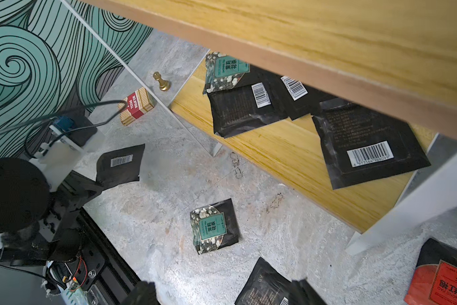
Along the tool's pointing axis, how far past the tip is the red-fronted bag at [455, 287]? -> 123 millimeters
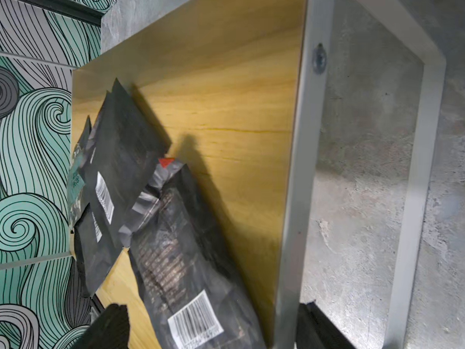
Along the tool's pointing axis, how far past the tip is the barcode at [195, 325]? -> 6 millimeters
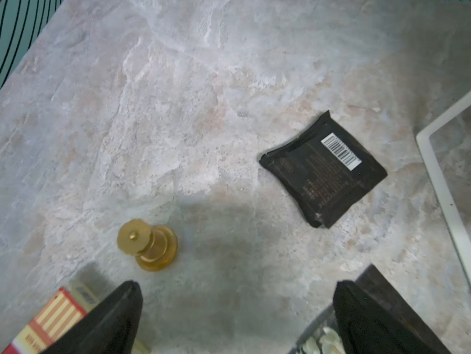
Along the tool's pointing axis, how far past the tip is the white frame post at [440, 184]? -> 93 millimeters
